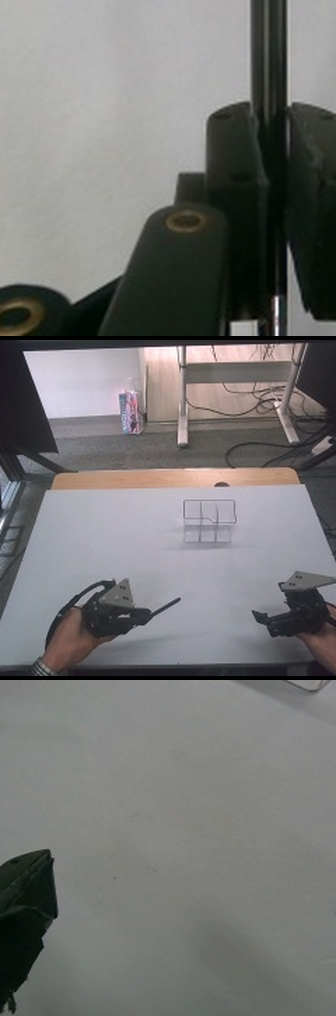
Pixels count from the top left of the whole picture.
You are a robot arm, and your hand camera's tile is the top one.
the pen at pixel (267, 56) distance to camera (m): 0.102
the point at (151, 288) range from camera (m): 0.064
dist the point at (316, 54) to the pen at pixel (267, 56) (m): 0.115
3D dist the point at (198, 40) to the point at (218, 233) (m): 0.152
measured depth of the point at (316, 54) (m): 0.206
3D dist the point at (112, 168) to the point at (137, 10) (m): 0.073
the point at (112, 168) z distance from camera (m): 0.192
